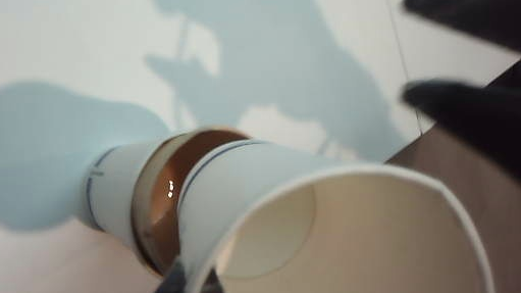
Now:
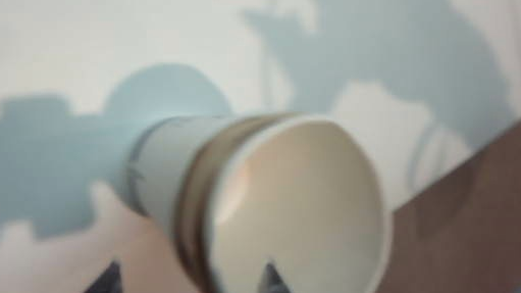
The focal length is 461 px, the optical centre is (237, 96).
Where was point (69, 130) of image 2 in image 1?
[34, 154]
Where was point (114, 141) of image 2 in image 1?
[72, 163]
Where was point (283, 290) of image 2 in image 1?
on the gripper
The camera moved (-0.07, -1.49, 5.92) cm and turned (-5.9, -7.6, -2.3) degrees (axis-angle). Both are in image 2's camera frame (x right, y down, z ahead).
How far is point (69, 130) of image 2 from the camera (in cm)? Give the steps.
Same point in image 1: (34, 154)
Lens distortion: small
Without the rotation = (34, 154) rotated by (5.9, 7.6, 2.3) degrees = (103, 98)
Disparity in x = 103 - 69 = 34 px
Pixels from centre = 103 - 237 = -134 px
Depth = (focal length * move right - pixels from centre * move ahead) / disparity = (461 * (-0.07) - (-134) * 5.92) / 34 = (-32.27 - (-793.28)) / 34 = 761.01 / 34 = 22.4 cm
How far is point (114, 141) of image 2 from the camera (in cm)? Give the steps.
Same point in image 1: (72, 163)
Lens distortion: small
Without the rotation = (72, 163) rotated by (5.9, 7.6, 2.3) degrees = (138, 108)
Disparity in y = 108 - 141 = -33 px
Pixels from centre = 108 - 96 = 12 px
Depth = (focal length * move down - pixels from centre * move ahead) / disparity = (461 * (-1.49) - 12 * 5.92) / (-33) = (-686.89 - 71.04) / (-33) = -757.93 / (-33) = 23.0 cm
